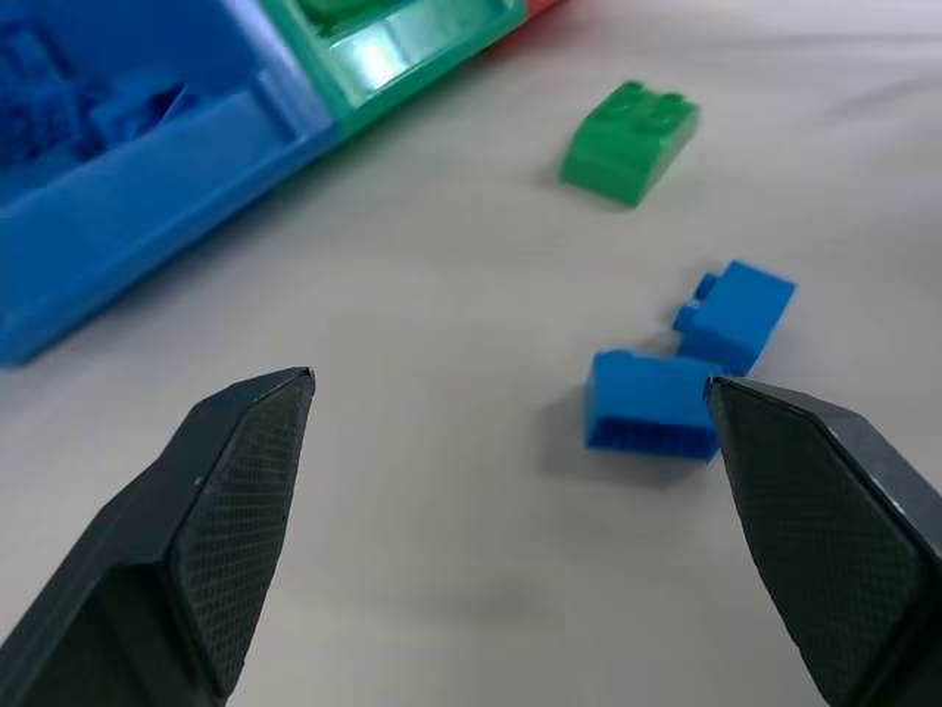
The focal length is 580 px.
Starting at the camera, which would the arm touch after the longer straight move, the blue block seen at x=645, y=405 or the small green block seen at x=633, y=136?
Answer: The small green block.
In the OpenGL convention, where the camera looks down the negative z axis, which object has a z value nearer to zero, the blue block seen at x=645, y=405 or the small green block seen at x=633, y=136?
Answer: The blue block.
